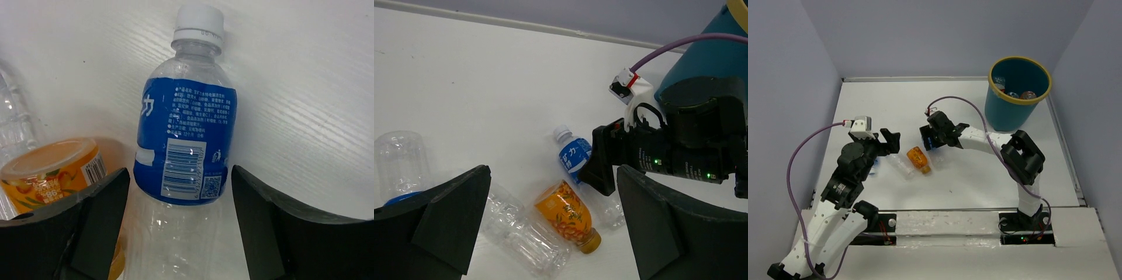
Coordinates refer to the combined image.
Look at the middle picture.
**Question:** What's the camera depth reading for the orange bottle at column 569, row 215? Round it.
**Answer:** In this image, the depth of the orange bottle at column 569, row 215 is roughly 13 inches.

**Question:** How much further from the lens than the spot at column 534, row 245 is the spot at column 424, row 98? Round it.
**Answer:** The front-to-back separation from the spot at column 534, row 245 back to the spot at column 424, row 98 is 2 inches.

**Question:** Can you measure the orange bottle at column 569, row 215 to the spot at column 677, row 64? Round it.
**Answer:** The distance of the orange bottle at column 569, row 215 from the spot at column 677, row 64 is about 18 inches.

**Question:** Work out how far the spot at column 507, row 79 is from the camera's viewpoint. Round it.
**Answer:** The distance between the lens and the spot at column 507, row 79 is 20 inches.

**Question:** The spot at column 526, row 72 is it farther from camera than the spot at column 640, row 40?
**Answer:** no

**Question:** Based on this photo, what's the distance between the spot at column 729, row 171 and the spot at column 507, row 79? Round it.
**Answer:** Straight-line distance, the spot at column 729, row 171 to the spot at column 507, row 79: 17 inches.

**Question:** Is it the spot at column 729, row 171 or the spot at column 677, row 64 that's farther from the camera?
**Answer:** Ranking the spot at column 729, row 171 and the spot at column 677, row 64 by depth, the farther comes out as the spot at column 677, row 64.

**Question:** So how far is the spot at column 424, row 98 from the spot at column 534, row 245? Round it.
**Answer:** Measured point to point, the spot at column 424, row 98 and the spot at column 534, row 245 are 13 inches apart.

